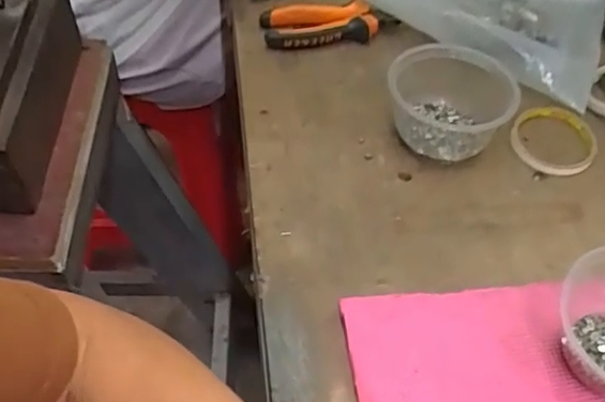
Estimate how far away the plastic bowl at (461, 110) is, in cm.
58.6
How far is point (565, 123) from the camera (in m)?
0.61
